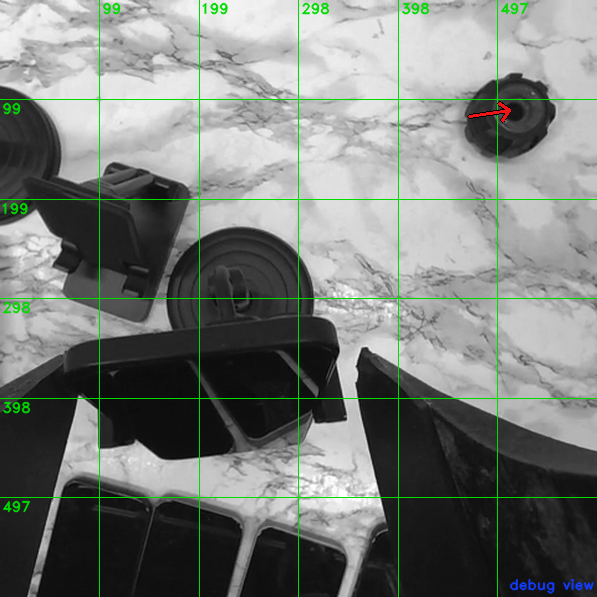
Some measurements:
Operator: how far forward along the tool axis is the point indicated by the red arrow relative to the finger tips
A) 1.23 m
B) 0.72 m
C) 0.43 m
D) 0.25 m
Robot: D
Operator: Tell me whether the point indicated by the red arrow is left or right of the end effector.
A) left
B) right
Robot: B
